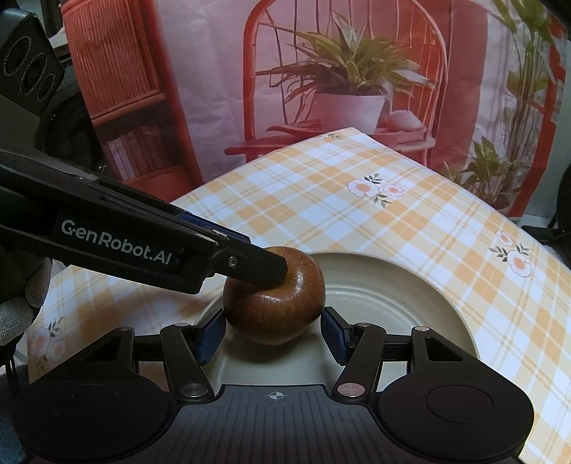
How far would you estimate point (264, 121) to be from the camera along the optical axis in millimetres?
474

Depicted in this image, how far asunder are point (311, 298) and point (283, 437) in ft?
0.316

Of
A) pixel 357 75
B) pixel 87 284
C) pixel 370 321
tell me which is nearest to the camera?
pixel 370 321

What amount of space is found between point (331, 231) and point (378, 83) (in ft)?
1.177

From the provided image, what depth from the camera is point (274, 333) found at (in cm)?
13.2

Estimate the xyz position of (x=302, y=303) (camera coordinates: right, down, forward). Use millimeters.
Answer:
(15, 28, 133)

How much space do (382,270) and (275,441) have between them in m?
0.172

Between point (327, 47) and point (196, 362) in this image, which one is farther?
point (327, 47)

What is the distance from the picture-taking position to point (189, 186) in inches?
22.01

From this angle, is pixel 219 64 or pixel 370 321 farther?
pixel 219 64

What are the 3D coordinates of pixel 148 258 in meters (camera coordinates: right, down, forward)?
(-0.036, 0.003, 0.071)

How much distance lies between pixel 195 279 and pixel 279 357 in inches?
4.51

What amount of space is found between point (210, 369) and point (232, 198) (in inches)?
8.17

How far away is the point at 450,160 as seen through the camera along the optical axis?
52.5 cm

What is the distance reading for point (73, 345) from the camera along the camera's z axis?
0.192 m

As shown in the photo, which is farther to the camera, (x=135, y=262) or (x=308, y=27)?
(x=308, y=27)

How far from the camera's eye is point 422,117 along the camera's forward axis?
45.2 cm

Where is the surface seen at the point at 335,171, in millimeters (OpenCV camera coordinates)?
(84, -105, 339)

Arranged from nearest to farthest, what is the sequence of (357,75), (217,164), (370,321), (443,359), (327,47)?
1. (443,359)
2. (370,321)
3. (327,47)
4. (357,75)
5. (217,164)

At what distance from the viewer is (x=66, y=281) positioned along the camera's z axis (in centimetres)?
25.2

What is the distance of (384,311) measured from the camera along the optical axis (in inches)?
7.23

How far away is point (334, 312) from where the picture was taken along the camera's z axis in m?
0.131

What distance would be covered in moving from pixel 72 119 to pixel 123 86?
0.506 m
